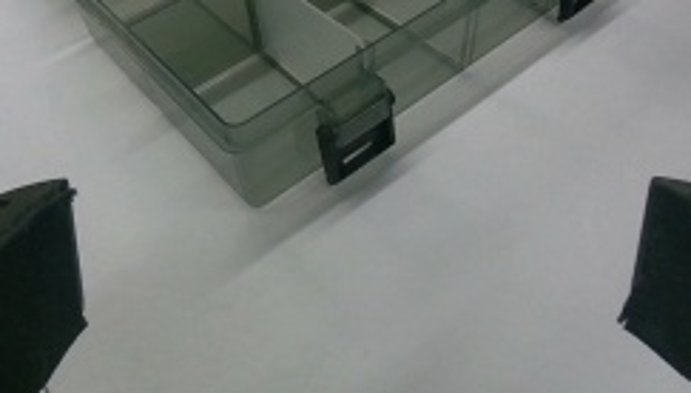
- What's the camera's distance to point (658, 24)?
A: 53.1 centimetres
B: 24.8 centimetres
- B
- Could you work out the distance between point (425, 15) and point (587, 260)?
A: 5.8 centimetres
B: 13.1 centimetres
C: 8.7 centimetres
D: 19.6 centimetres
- C
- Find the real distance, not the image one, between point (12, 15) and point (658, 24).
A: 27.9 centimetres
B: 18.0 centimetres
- A
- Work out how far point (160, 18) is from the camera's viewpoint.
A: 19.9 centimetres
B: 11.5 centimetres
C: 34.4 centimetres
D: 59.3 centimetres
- A
